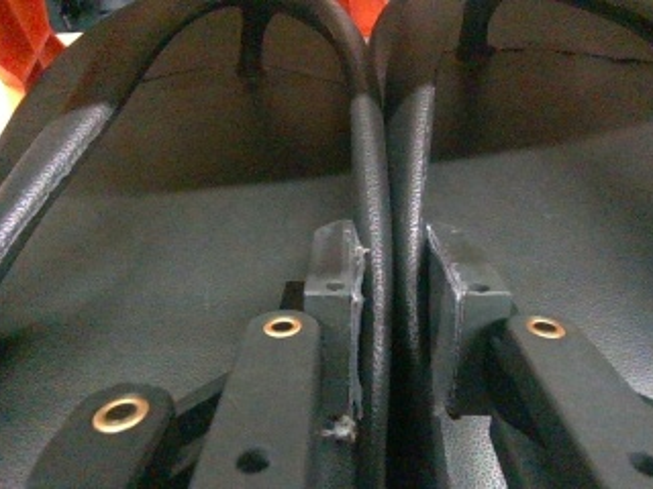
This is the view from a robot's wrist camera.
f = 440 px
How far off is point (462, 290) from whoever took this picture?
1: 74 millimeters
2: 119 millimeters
1
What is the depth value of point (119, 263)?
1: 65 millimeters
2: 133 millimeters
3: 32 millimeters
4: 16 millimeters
2
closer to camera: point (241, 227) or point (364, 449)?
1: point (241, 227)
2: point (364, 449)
2
